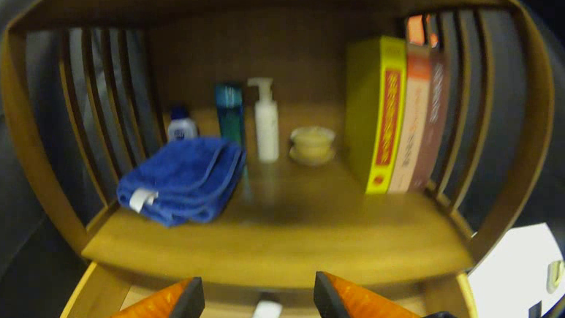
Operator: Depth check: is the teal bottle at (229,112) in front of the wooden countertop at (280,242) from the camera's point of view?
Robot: no
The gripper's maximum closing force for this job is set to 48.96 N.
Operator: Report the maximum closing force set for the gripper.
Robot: 48.96 N
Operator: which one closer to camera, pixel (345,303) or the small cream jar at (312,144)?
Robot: pixel (345,303)
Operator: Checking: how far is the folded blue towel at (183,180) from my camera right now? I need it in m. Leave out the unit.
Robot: 0.312
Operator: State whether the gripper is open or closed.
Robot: open
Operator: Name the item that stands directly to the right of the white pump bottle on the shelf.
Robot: a small cream-coloured jar
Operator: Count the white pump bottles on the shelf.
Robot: one
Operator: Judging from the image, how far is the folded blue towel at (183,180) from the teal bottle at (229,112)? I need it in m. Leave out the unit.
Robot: 0.183
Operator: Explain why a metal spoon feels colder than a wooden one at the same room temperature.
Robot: Metal conducts heat away from your hand faster than wood does.
